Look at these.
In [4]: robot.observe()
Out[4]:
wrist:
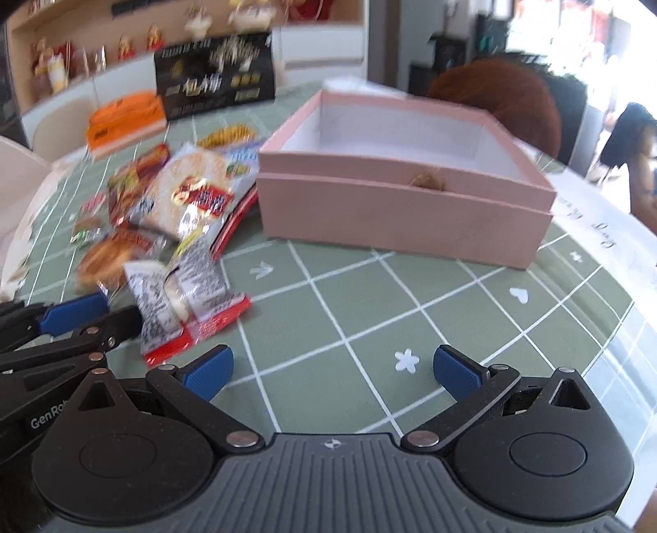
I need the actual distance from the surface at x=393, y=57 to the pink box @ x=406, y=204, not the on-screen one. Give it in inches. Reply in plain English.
About 127.8 inches, straight-line.
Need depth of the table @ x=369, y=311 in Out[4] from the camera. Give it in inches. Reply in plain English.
Roughly 6.9 inches from the viewpoint.
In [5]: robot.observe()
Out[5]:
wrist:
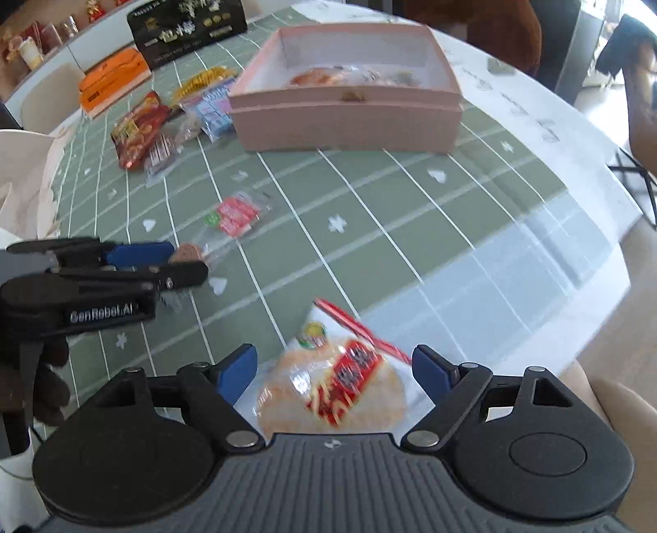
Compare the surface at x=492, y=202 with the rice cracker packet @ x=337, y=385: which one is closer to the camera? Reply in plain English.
The rice cracker packet @ x=337, y=385 is nearer the lens.
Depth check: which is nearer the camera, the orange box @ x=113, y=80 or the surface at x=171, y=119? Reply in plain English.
The surface at x=171, y=119 is closer to the camera.
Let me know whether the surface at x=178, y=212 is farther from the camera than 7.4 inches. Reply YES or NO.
YES.
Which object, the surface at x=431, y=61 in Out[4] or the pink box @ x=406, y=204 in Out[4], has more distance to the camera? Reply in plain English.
The surface at x=431, y=61 in Out[4] is the farther one.
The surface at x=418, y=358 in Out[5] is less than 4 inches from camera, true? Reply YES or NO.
NO.
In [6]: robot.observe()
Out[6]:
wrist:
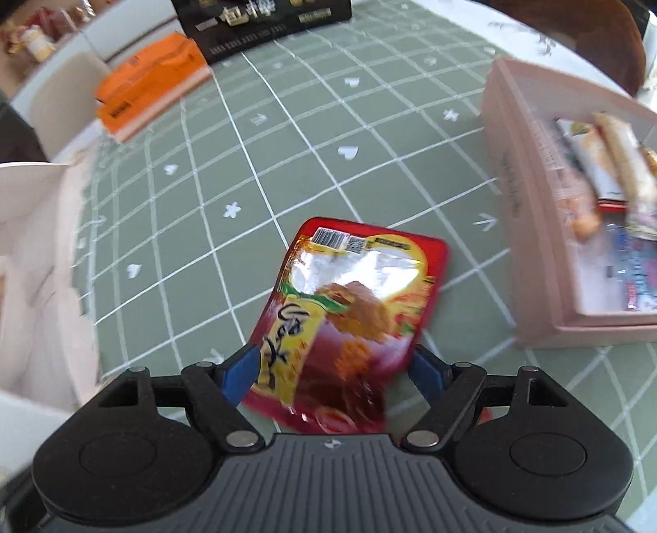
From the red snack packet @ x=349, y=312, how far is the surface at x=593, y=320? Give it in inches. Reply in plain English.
I'd say 4.4 inches.
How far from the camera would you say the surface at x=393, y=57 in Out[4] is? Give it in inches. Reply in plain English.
The surface at x=393, y=57 in Out[4] sits about 98.3 inches away.
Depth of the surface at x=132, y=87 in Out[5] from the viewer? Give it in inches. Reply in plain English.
I'd estimate 16.7 inches.
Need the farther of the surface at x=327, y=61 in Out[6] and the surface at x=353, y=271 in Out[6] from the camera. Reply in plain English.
The more distant is the surface at x=327, y=61 in Out[6].
